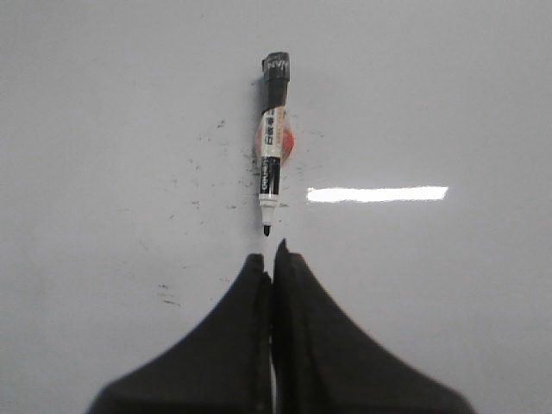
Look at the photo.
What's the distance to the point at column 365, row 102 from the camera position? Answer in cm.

33.6

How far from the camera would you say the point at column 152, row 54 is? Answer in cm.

34.1

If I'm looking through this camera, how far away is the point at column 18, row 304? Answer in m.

0.323

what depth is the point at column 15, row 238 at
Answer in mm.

328

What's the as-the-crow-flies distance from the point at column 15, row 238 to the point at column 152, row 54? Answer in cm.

17.8

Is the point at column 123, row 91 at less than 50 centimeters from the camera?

Yes

